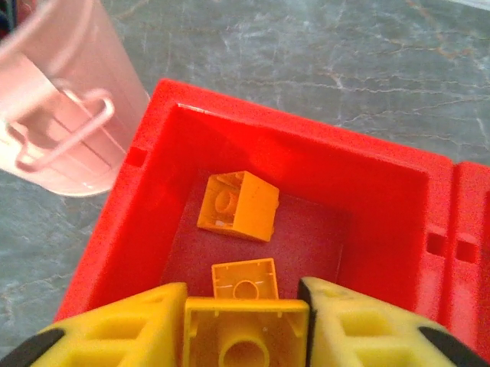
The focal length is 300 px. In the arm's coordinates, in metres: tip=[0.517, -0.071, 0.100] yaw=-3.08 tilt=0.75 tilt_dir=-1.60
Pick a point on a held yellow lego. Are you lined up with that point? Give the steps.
Held yellow lego: at (243, 339)
Going straight down, the gripper lands at: (245, 295)
Offset right in the image ≈ -0.002 m
Offset up in the image ≈ -0.010 m
Image right, in the arm's axes = (cos(yaw), sin(yaw)) = (cos(-3.08), sin(-3.08)) = (-0.998, -0.062)
Image up, in the arm's axes = (-sin(yaw), cos(yaw)) = (0.062, -0.998)
Move = offset right * image right + offset up * image up = -0.002 * (-0.998, -0.062) + (-0.010) * (0.062, -0.998) = (0.001, 0.010) m
Target = tip + move = (0.517, -0.071) + (0.001, 0.010) = (0.518, -0.061) m
Length of the move = sqrt(0.001^2 + 0.010^2) = 0.010 m
Lined up (within 0.02 m)? 0.010 < 0.02, so yes
